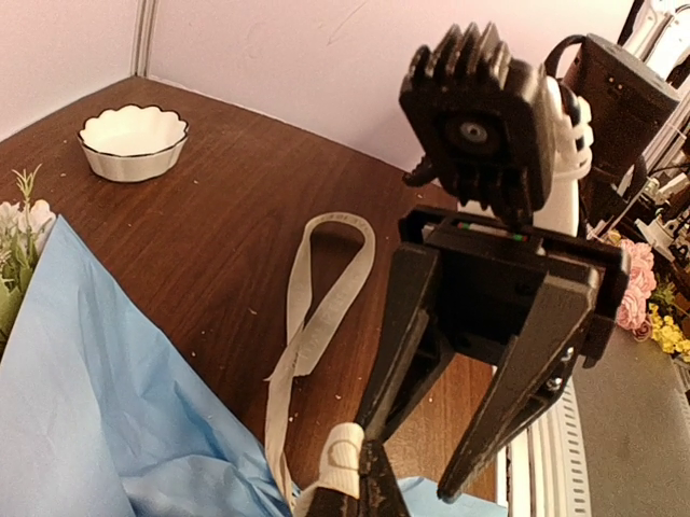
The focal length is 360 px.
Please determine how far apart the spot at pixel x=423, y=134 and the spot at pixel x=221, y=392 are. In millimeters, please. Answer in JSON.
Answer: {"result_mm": 231}
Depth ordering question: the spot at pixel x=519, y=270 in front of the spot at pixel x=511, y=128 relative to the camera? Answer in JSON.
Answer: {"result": false}
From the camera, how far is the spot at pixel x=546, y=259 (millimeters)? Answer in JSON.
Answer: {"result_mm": 119}
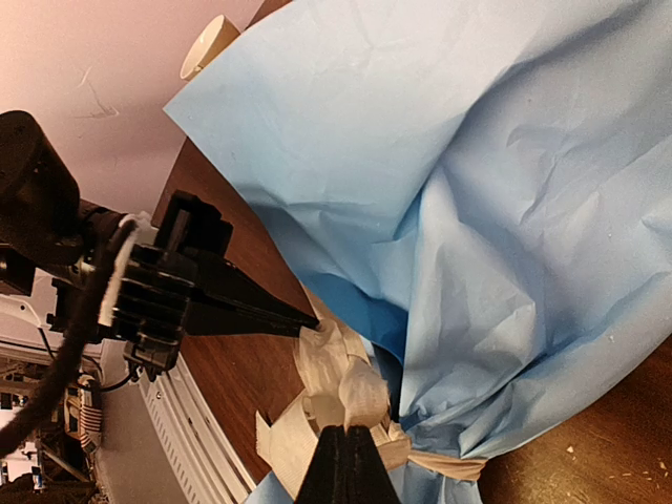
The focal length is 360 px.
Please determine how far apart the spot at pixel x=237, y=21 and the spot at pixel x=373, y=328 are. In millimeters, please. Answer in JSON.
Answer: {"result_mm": 632}
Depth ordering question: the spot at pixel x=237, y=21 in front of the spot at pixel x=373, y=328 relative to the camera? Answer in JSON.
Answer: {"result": false}
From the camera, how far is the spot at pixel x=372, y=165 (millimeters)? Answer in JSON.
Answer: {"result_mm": 100}
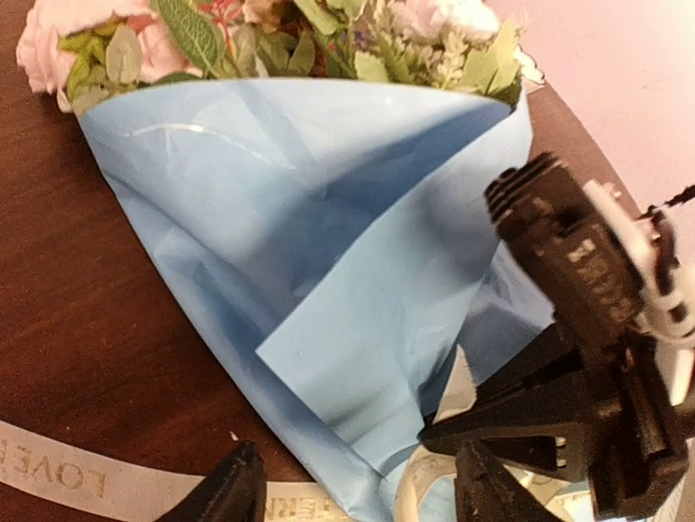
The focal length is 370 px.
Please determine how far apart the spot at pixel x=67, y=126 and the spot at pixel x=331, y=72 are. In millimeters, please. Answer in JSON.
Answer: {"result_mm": 153}
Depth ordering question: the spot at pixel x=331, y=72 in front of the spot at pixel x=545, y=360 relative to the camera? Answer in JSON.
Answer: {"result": false}
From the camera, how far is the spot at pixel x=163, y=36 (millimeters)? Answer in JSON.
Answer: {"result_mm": 125}
